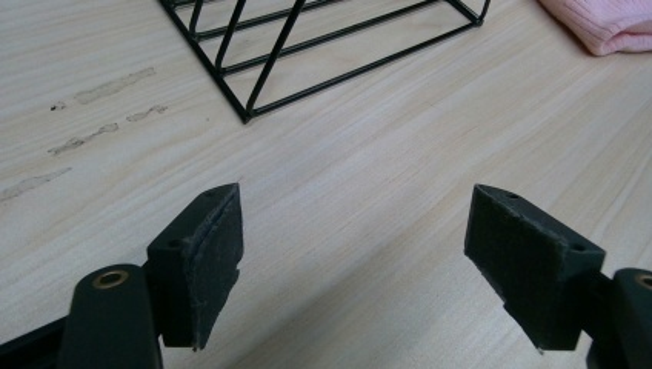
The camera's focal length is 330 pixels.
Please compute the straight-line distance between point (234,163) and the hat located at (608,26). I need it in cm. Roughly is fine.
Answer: 28 cm
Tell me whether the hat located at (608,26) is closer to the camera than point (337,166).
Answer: No
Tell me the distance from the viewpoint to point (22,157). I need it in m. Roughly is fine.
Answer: 0.14 m
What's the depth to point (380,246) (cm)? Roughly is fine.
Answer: 15 cm
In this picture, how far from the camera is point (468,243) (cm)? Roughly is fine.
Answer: 10 cm
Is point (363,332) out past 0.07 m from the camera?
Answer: Yes
